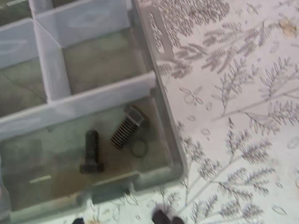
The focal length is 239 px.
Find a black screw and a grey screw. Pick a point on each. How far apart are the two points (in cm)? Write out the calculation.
Black screw: pixel (93, 153), depth ≈ 19.3 cm
Grey screw: pixel (124, 129), depth ≈ 19.2 cm
Offset in the image plane ≈ 3.1 cm
Depth offset = 19.3 - 19.2 = 0.1 cm
Straight-line distance = sqrt(offset in the image plane^2 + depth offset^2) = sqrt(3.1^2 + 0.1^2) = 3.1 cm
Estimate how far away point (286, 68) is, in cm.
20.6
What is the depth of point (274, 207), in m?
0.185
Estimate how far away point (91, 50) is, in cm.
22.5
